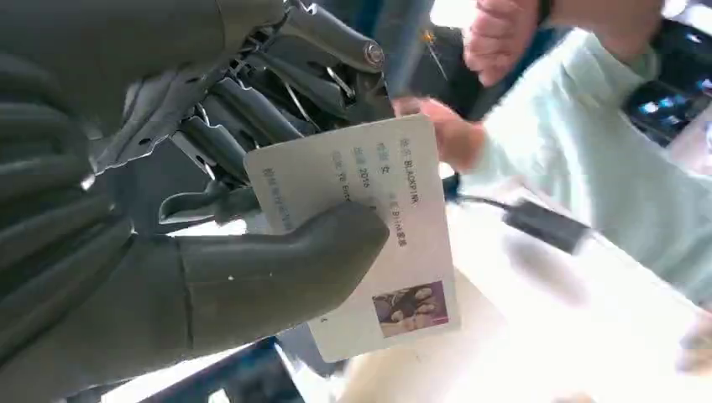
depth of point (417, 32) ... 88.5 inches
